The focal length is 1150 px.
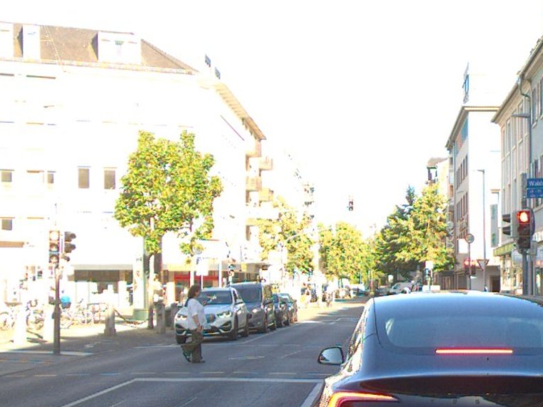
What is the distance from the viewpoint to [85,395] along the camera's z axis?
17.3 m

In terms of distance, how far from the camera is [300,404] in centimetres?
1476

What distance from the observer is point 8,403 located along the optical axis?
54.5 feet

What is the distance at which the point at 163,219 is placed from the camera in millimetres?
54373

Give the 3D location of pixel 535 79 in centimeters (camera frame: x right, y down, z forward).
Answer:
(1221, -554, 5286)

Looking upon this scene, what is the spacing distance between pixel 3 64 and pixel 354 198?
30588 mm

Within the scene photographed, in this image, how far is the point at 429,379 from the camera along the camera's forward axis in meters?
5.60

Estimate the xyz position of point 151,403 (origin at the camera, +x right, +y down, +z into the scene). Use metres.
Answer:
(-1.60, 2.56, 15.66)

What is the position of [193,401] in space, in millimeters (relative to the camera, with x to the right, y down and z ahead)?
(-1048, 2555, 15754)

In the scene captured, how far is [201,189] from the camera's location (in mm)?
52781

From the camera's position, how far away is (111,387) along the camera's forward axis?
60.8ft

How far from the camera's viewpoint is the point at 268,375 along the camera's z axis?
64.4ft

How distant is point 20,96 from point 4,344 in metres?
51.0

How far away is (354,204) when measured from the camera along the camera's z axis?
6483 centimetres
